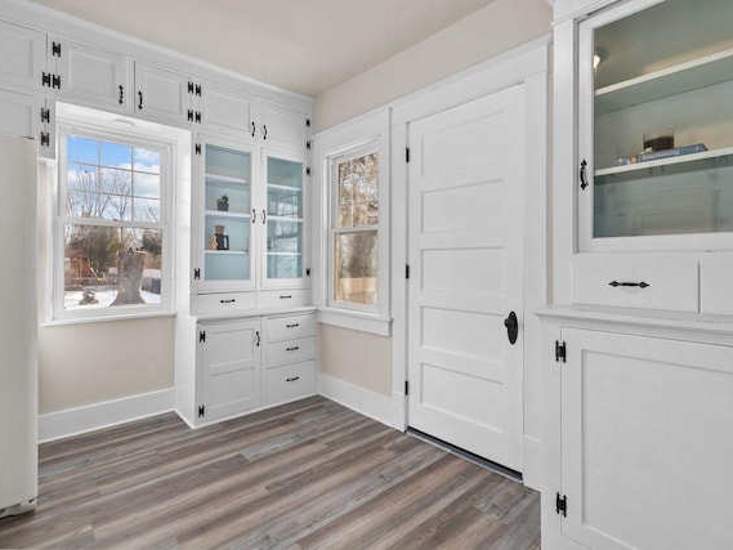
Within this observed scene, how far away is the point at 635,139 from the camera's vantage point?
1.61 metres

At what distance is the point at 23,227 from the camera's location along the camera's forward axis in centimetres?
193

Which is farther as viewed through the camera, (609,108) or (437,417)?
(437,417)

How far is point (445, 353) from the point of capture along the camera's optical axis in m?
2.79

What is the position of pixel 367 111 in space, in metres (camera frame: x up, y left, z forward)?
(1.32, -0.01, 3.32)

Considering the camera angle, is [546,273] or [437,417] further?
[437,417]

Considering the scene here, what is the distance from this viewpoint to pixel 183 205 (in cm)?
334

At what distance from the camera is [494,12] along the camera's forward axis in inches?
96.5

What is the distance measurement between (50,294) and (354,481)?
2.48 m

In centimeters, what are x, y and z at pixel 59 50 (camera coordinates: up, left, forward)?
(143, 195, 261)

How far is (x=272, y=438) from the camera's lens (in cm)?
292

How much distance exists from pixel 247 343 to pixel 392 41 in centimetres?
254

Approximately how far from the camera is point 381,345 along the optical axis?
10.7ft

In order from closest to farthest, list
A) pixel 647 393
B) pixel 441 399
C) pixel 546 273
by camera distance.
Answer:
pixel 647 393 → pixel 546 273 → pixel 441 399

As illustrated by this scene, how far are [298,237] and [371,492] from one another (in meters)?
2.36

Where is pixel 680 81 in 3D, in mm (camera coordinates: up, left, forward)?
(709, -1154, 1519)

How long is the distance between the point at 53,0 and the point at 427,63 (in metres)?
2.33

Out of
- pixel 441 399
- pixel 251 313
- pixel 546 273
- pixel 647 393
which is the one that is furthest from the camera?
pixel 251 313

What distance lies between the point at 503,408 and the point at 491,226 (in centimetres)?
110

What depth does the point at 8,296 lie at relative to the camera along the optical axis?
1.90 metres

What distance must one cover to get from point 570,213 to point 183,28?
8.82ft

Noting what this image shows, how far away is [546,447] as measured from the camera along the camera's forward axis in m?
1.65

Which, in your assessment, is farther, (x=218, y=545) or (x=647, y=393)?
(x=218, y=545)
